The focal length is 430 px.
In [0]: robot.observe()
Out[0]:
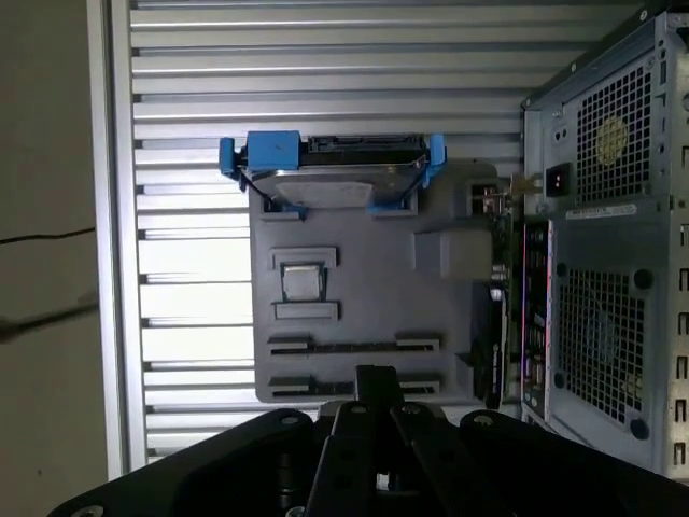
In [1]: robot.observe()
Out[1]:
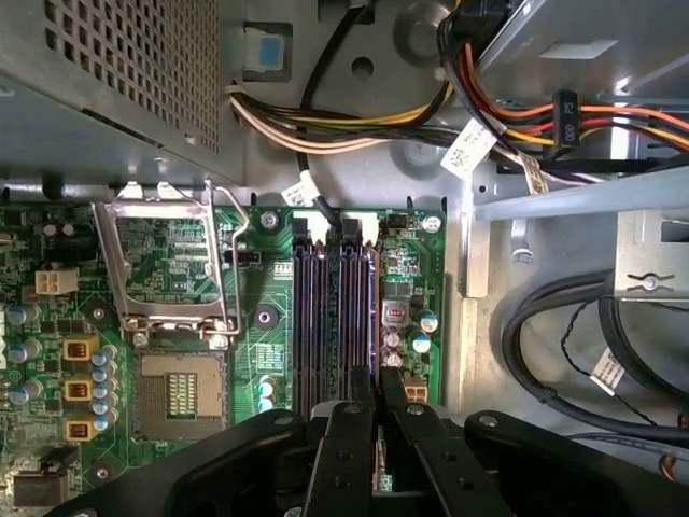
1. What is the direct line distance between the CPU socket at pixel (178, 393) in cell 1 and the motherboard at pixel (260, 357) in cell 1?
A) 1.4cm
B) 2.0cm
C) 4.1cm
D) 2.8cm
C
